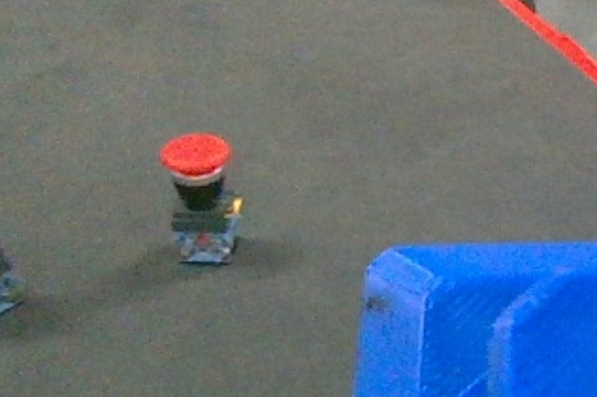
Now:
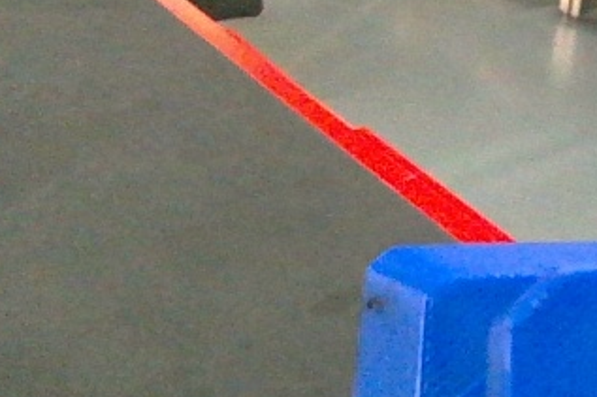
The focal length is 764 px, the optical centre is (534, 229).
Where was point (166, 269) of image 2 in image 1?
[551, 234]
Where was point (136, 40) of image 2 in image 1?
[491, 36]
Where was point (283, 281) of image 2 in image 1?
out of view
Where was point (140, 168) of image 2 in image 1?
[514, 145]
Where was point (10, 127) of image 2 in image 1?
[407, 97]
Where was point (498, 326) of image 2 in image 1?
moved
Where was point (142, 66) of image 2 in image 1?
[499, 59]
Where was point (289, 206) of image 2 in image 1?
out of view
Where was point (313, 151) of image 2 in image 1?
out of view
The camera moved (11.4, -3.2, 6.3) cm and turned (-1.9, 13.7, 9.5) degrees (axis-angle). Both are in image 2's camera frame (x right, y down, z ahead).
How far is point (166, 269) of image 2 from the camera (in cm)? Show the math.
Same point in image 1: (551, 234)
Lens distortion: small
Corrected for the turn = (551, 234) rotated by (1.9, -13.7, -9.5) degrees = (365, 221)
Parallax in x = 365 − 166 = 199 px
Pixels from centre = 365 − 534 = -169 px
Depth = (focal length × move right − pixels from centre × move ahead) / parallax = (764 × 11.4 − (-169) × 6.3) / 199 = (8709.6 − (-1064.7)) / 199 = 9774.3 / 199 = 49.1 cm
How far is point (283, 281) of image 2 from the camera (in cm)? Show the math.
Same point in image 1: out of view, so can't triangulate
Depth by eye ≈ 49.1 cm
